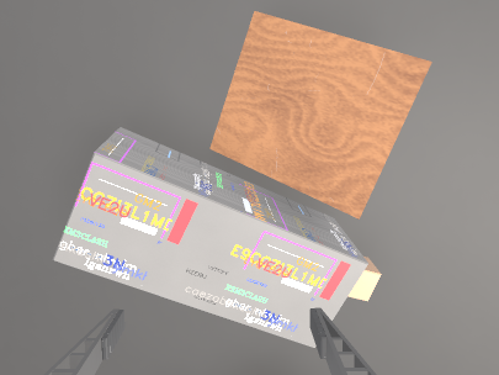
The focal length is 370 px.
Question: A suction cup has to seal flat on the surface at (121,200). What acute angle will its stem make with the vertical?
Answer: 0 deg

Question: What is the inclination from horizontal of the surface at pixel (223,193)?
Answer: 90 deg

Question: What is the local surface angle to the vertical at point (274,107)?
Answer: 57 deg

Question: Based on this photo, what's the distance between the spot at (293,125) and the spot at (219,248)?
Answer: 8.8 centimetres

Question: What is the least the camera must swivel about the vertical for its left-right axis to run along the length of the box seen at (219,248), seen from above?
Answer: 26 deg

